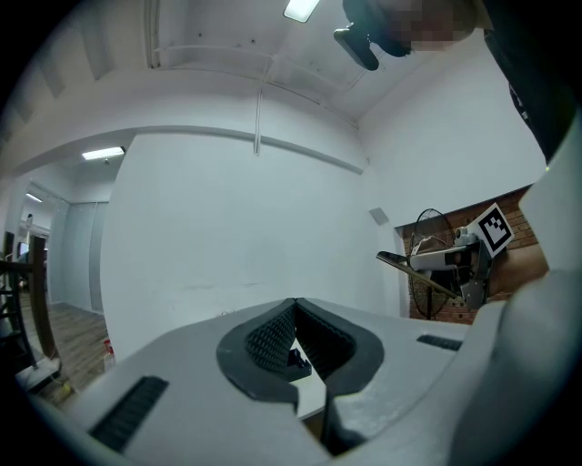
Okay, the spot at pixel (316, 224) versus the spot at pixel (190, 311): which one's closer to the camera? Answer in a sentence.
The spot at pixel (190, 311) is nearer the lens.
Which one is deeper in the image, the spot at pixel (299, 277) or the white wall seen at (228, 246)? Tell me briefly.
Farther: the spot at pixel (299, 277)
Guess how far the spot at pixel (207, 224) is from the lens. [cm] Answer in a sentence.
Its depth is about 76.2 centimeters.
